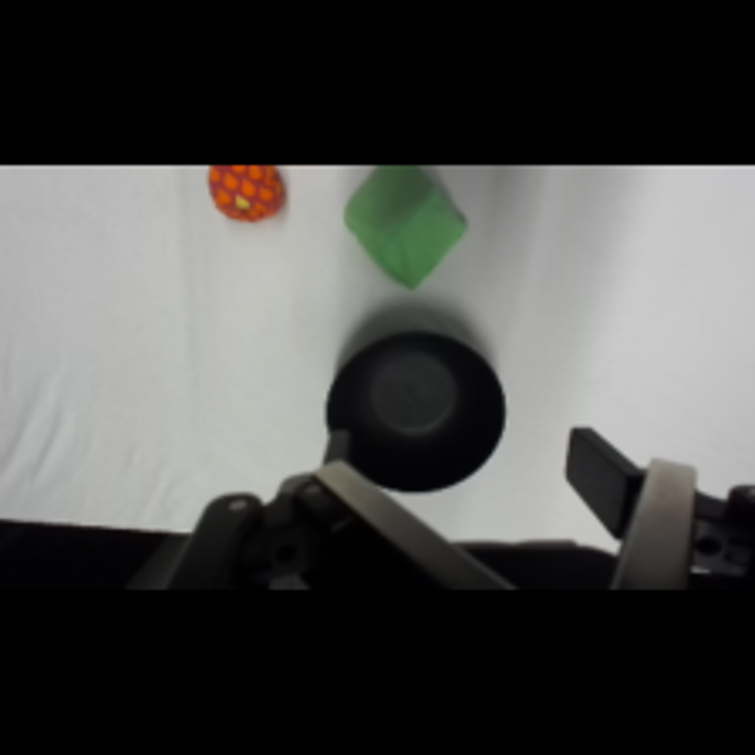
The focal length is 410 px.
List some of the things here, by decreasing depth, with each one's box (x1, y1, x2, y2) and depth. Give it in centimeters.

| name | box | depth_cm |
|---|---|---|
| black bowl | [327, 334, 506, 492] | 46.3 |
| green cube | [344, 165, 469, 290] | 35.6 |
| orange patterned ball | [209, 165, 283, 222] | 34.1 |

